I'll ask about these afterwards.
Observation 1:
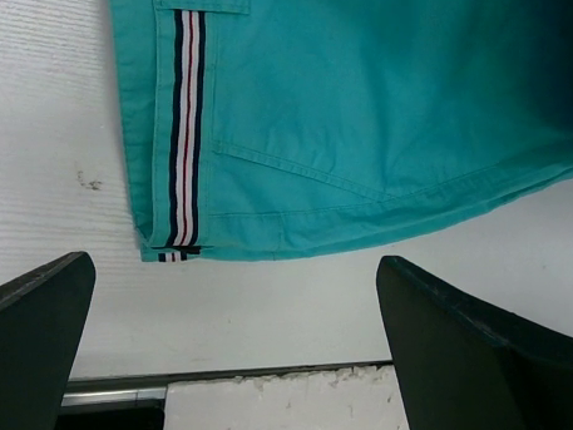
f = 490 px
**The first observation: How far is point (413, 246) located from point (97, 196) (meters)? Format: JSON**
{"value_m": 0.260}

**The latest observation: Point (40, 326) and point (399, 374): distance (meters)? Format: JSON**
{"value_m": 0.089}

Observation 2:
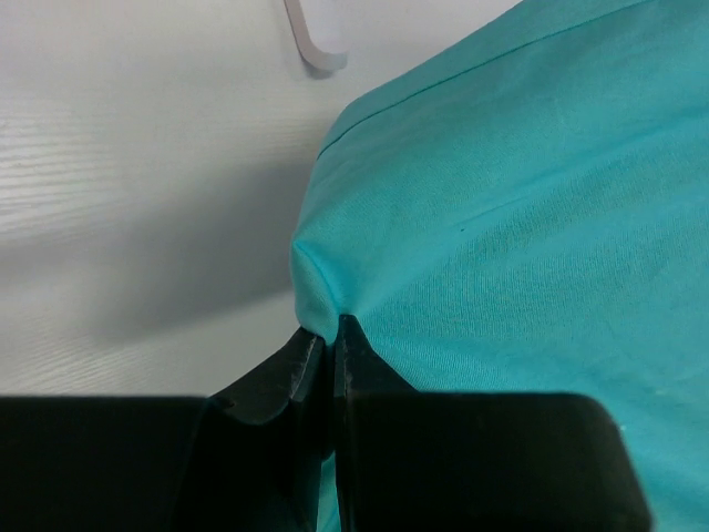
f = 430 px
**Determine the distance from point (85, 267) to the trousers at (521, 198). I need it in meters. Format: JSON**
{"value_m": 0.243}

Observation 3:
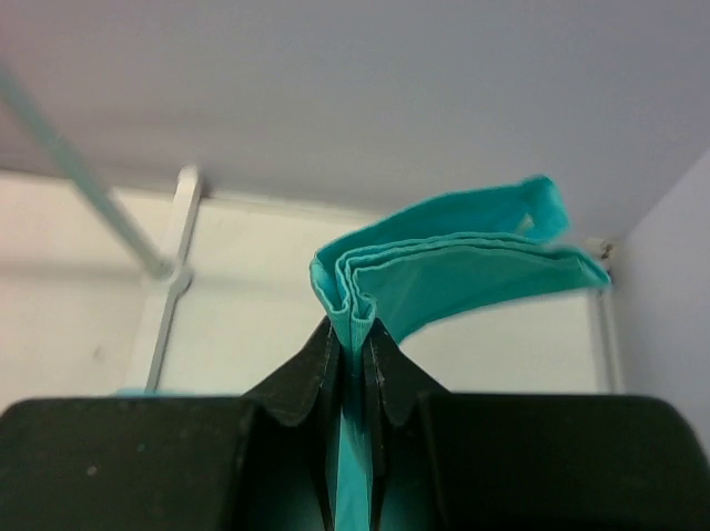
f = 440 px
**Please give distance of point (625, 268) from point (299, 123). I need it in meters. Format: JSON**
{"value_m": 0.498}

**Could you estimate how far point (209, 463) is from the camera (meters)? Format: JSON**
{"value_m": 0.035}

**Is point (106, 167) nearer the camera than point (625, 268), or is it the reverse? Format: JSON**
{"value": "point (625, 268)"}

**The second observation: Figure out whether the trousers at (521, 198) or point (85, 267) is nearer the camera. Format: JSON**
{"value": "trousers at (521, 198)"}

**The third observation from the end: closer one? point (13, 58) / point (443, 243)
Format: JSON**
{"value": "point (13, 58)"}

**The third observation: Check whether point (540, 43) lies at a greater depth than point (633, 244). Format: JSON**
{"value": false}

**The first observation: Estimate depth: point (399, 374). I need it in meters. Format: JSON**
{"value_m": 0.130}

